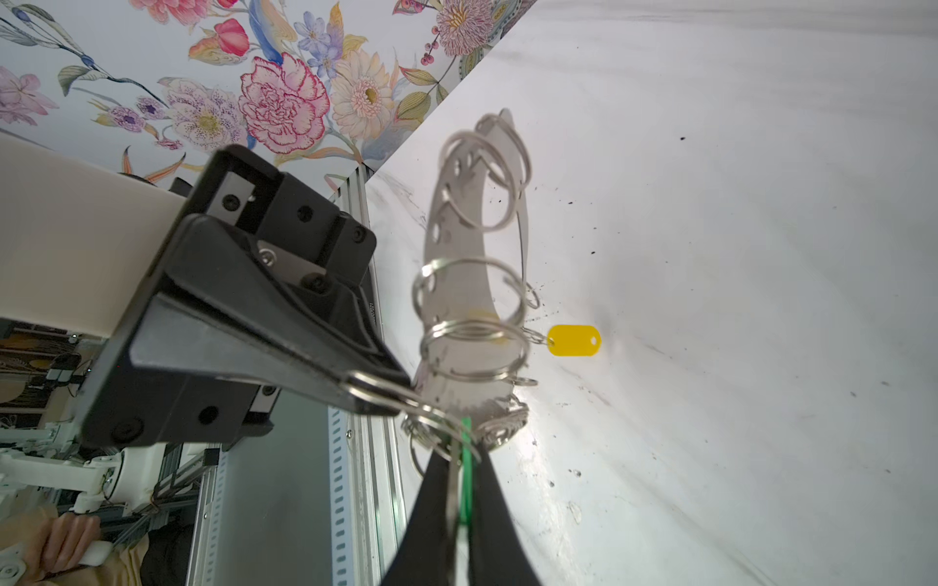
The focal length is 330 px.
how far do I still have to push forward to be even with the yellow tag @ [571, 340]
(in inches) 6.5 in.
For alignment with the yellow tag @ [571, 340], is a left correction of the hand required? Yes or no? No.
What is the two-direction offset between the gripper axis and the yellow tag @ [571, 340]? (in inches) Right: 4.0 in; down: 3.4 in.
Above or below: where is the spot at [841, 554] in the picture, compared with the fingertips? Below.
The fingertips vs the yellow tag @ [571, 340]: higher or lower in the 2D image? Lower.
